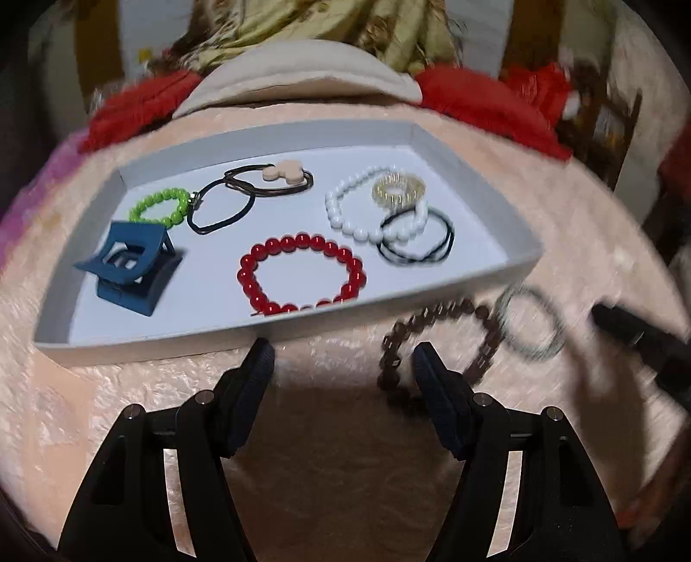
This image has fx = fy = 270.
ok so the point at x=203, y=209 and the point at x=398, y=146, which one is further away from the camera in this shot Answer: the point at x=398, y=146
From where this photo was taken, how far away is the point at x=474, y=395? Roughly is fine. Answer: approx. 0.07 meters
Find the depth of the point at x=433, y=220. Roughly is fine. Answer: approx. 0.19 meters
the depth at the point at x=412, y=233? Roughly is fine. Answer: approx. 0.18 meters
Tell me the distance from the camera to the point at x=201, y=357. Roughly is fine. Answer: approx. 0.12 meters
How far is the point at x=433, y=220 away from the point at x=201, y=357? Roughly is fine. Answer: approx. 0.18 meters
Depth reading at the point at x=518, y=274? Roughly is fine. Answer: approx. 0.15 meters
